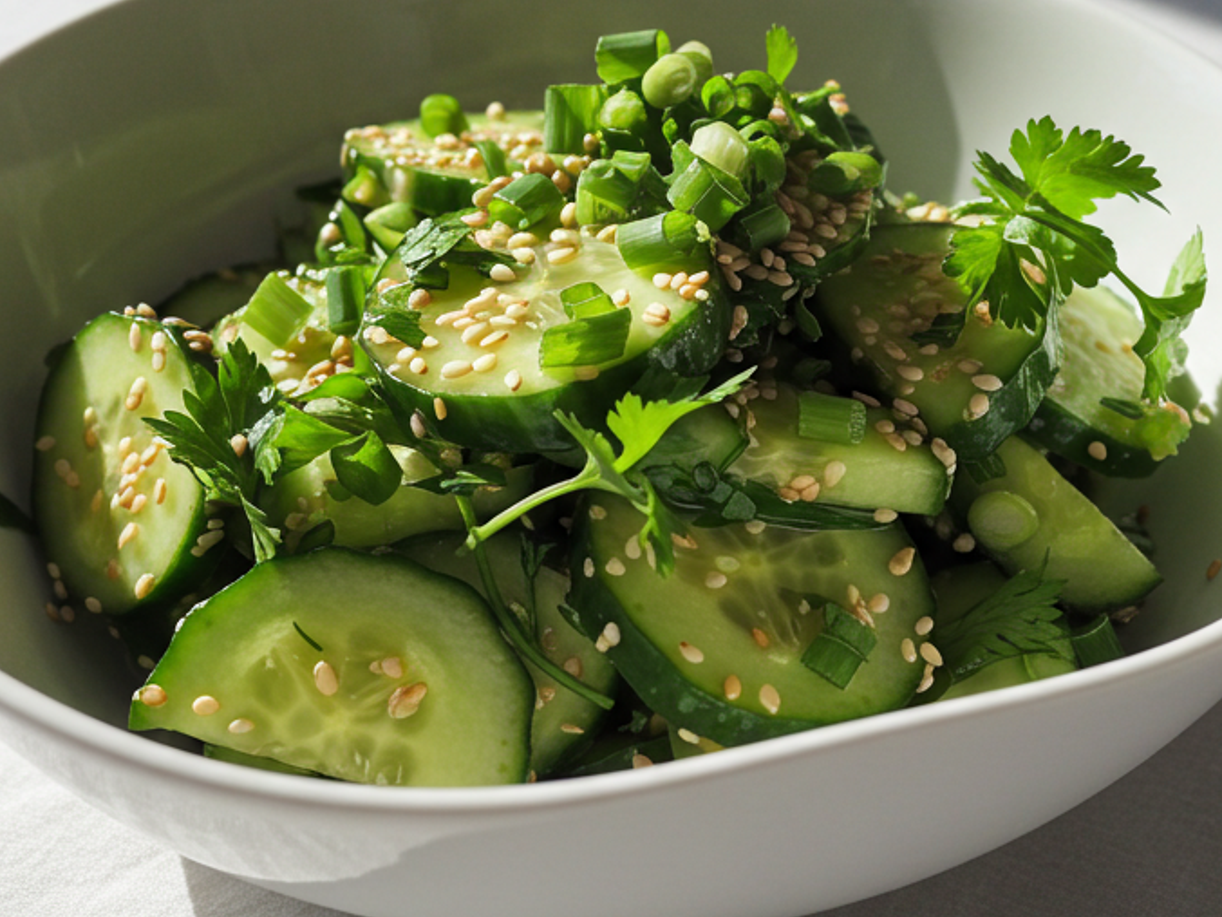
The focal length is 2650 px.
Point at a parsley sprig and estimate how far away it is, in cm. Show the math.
Location: (620, 469)
Endpoints: (472, 547), (751, 377)
Span in pixels = √((751 − 472)² + (547 − 377)²) = 327 px
Actual span ≈ 3.9 cm
Depth = focal length × actual span / span in pixels = 2650 × 3.9 / 327 = 31.6 cm
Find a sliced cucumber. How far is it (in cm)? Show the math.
Location: (347, 675)
Endpoints: (165, 655), (528, 697)
Span in pixels = √((528 − 165)² + (697 − 655)²) = 365 px
Actual span ≈ 4.4 cm
Depth = focal length × actual span / span in pixels = 2650 × 4.4 / 365 = 31.9 cm
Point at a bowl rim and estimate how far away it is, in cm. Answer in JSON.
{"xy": [653, 778], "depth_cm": 28.0}
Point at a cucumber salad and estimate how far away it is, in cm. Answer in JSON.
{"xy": [615, 434], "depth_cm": 32.3}
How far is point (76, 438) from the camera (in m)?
0.374
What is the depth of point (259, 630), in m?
0.324
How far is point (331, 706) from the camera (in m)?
0.322
